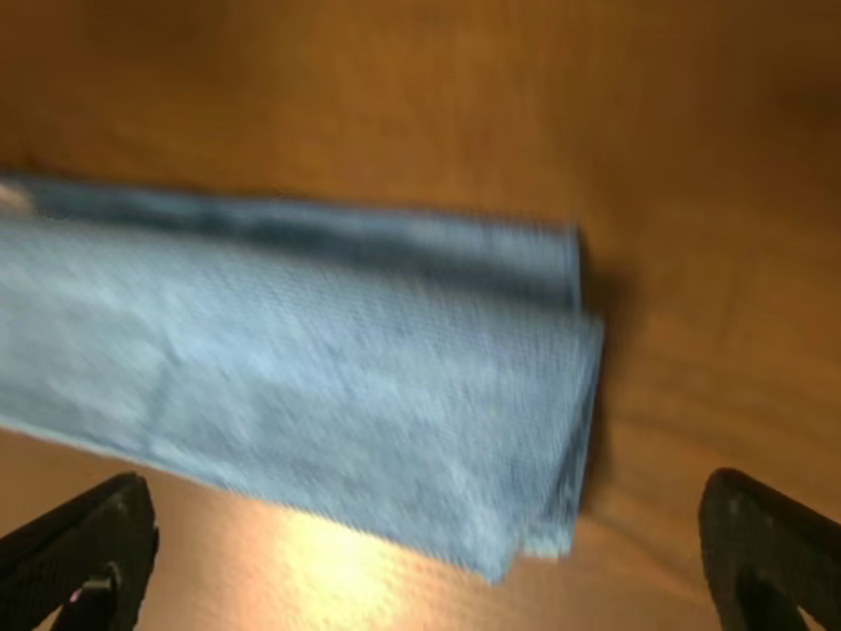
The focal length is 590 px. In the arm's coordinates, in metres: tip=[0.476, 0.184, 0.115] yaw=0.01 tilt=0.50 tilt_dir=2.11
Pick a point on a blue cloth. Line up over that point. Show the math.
Blue cloth: at (327, 357)
Going straight down, the gripper lands at: (496, 414)
Offset right in the picture ~ -0.057 m
Offset up in the picture ~ 0.016 m
Picture right, in the arm's axes = (cos(yaw), sin(yaw)) = (cos(0.01), sin(0.01)) = (1.000, 0.010)
Picture up, in the arm's axes = (-sin(yaw), cos(yaw)) = (-0.010, 1.000)
Move = offset right * picture right + offset up * picture up = -0.057 * (1.000, 0.010) + 0.016 * (-0.010, 1.000) = (-0.057, 0.015) m
New position = tip + move = (0.476, 0.184) + (-0.057, 0.015) = (0.419, 0.199) m
Distance to move = sqrt((-0.057)**2 + 0.015**2) = 0.059 m
Lined up already (within 0.02 m)? 0.059 >= 0.02, so no
